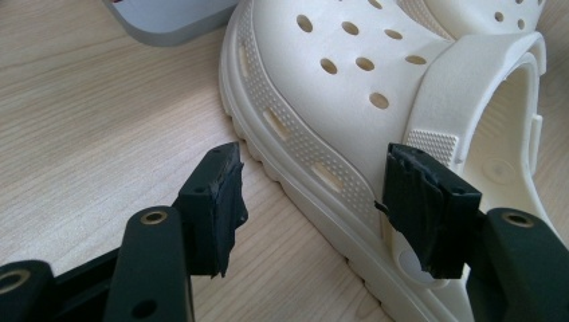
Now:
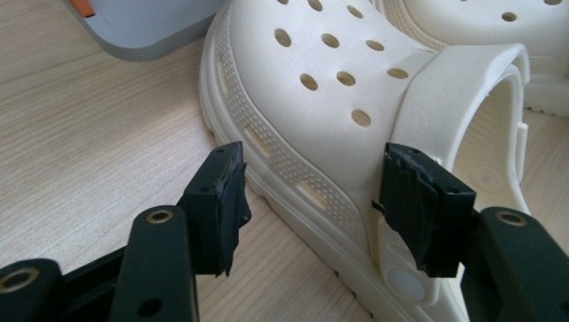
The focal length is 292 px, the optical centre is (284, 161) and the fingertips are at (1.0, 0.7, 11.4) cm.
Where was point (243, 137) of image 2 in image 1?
[261, 120]
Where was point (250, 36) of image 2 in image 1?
[273, 22]
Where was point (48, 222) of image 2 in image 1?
[70, 194]
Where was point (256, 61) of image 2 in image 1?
[280, 44]
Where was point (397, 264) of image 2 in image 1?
[408, 249]
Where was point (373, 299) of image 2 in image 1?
[383, 285]
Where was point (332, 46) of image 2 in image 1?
[351, 33]
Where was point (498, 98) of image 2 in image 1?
[513, 87]
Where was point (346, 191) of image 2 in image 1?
[362, 172]
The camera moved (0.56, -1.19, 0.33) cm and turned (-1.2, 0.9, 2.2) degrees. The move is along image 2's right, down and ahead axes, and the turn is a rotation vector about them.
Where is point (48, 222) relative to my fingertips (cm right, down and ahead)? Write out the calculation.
Same point in image 1: (70, 194)
Lens distortion: small
Without the rotation = (70, 194) rotated by (1.2, -0.9, -2.2) degrees = (65, 197)
Disparity in y = 197 - 222 = -25 px
Pixels from centre = 197 - 161 = 36 px
Depth = (focal length · move down - pixels from centre · move ahead) / disparity = (292 · (-1.19) - 36 · 0.33) / (-25) = (-347.48 - 11.88) / (-25) = -359.36 / (-25) = 14.4 cm
Right of the camera ≈ -11.8 cm
Down from the camera ≈ 3.0 cm
Offset = (right, down, depth) - fingertips = (-11.8, 3.0, 14.4) - (1.0, 0.7, 11.4) = (-12.8, 2.3, 3.0) cm
Between the fingers? no
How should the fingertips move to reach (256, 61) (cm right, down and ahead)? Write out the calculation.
Same point in image 1: (280, 44)
Lens distortion: small
Without the rotation = (280, 44) rotated by (1.2, -0.9, -2.2) degrees = (271, 37)
Disparity in y = 37 - 61 = -24 px
Pixels from centre = 37 - 161 = -124 px
Depth = (focal length · move down - pixels from centre · move ahead) / disparity = (292 · (-1.19) - (-124) · 0.33) / (-24) = (-347.48 - (-40.92)) / (-24) = -306.56 / (-24) = 12.8 cm
Right of the camera = (x - centre x) · depth / focal length = (256 - 284) · 12.8 / 292 = -1.2 cm
Down from the camera = (y - centre y) · depth / focal length = (61 - 161) · 12.8 / 292 = -4.4 cm
Offset = (right, down, depth) - fingertips = (-1.2, -4.4, 12.8) - (1.0, 0.7, 11.4) = (-2.2, -5.1, 1.4) cm
Between the fingers? no
